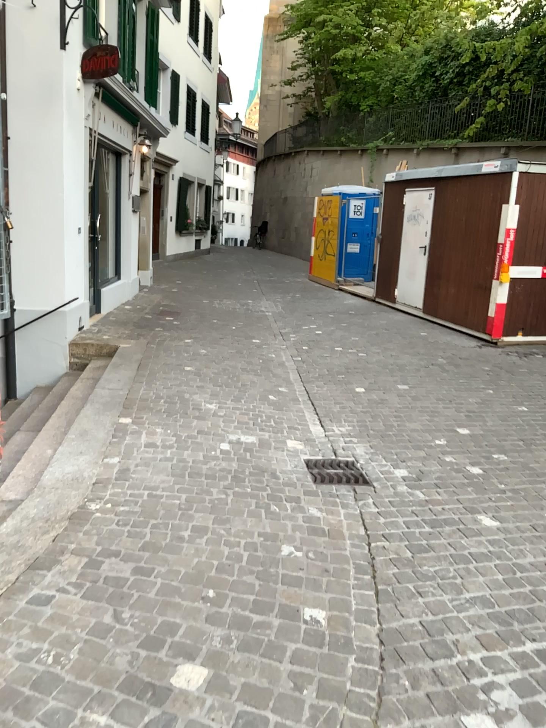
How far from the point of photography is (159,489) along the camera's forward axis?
3.43 m

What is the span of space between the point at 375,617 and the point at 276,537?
706 mm

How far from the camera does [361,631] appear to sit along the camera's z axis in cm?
241

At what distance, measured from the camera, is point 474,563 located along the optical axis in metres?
2.96

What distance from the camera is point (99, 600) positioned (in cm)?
242

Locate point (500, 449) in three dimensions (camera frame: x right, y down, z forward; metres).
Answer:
(1.68, 0.65, 4.53)

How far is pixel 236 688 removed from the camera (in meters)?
2.05

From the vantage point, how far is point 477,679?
2.18 metres

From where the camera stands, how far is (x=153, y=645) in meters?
2.21

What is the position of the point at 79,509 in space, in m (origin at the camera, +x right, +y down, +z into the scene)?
(-0.99, 0.75, 3.11)

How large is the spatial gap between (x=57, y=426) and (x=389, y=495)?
2413mm

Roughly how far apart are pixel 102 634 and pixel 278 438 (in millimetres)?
2436

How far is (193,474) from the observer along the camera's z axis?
12.1 ft

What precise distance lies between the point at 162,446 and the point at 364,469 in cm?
136

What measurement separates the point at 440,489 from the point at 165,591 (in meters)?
1.98

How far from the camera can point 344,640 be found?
7.73 ft

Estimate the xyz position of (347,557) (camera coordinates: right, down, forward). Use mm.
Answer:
(352, 946, 2949)
